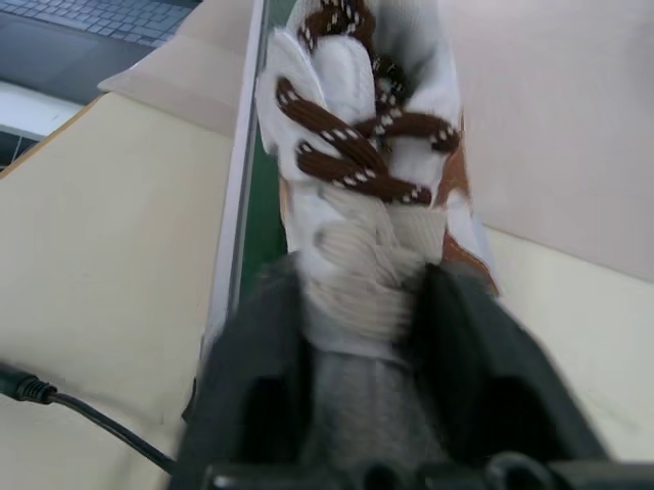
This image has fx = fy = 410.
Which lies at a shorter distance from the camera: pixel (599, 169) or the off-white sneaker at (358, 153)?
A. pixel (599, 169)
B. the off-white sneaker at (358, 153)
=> B. the off-white sneaker at (358, 153)
